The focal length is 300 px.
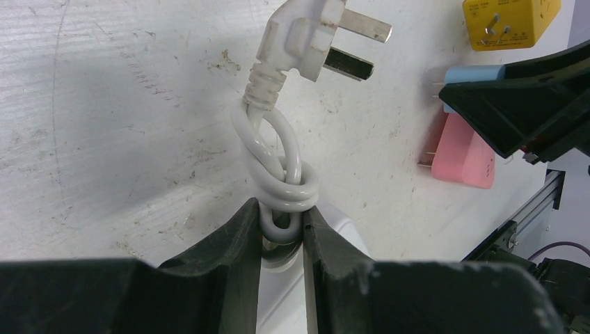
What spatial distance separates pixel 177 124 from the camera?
18.2 centimetres

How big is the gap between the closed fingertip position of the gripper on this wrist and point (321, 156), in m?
0.110

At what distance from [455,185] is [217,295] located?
0.403 m

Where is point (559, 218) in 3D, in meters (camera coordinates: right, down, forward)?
(0.603, 0.109, 0.673)

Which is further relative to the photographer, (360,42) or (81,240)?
(360,42)

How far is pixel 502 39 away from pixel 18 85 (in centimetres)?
39.2

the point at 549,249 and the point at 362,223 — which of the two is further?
the point at 549,249

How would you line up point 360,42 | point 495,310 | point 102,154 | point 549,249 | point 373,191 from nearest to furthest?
point 495,310 → point 102,154 → point 360,42 → point 373,191 → point 549,249

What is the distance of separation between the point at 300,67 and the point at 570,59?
25.5 centimetres

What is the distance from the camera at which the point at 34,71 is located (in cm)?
14.0

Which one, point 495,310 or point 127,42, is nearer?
point 495,310

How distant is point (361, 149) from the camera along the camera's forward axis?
0.277m

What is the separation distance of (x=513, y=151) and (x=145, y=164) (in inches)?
10.91

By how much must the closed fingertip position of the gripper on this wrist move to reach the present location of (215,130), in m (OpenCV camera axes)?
(-0.046, -0.043, 0.047)

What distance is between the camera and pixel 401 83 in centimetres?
28.5

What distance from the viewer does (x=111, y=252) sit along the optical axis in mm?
179

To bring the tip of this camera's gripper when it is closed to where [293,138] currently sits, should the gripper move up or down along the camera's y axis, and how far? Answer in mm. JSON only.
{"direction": "up", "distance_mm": 30}

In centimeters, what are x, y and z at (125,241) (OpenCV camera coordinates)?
(-10.2, 4.3, 18.2)

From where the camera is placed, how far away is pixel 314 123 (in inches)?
9.44

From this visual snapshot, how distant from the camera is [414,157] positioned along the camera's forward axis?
32.6 centimetres

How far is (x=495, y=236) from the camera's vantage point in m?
0.511

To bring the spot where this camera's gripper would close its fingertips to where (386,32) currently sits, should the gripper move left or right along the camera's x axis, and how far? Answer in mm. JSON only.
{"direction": "right", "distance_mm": 37}

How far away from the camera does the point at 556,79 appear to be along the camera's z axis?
0.674 ft

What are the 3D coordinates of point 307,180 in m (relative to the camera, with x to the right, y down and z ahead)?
(0.006, 0.004, 0.126)

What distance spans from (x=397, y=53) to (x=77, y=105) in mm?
248

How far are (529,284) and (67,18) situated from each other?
0.192 meters

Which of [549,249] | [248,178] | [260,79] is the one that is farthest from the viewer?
[549,249]
